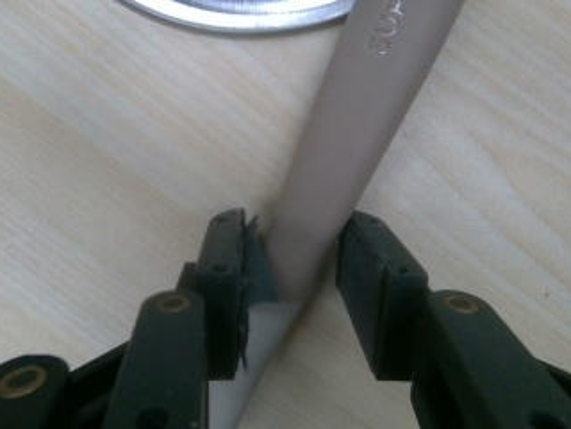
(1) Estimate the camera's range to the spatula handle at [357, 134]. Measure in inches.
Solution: 3 inches
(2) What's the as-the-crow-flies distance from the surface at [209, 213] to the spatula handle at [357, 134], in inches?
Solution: 2 inches
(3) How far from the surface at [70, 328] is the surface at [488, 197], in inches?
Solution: 5 inches
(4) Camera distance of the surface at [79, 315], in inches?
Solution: 5 inches
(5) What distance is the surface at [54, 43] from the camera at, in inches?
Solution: 4 inches
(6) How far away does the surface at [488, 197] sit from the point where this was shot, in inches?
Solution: 5 inches
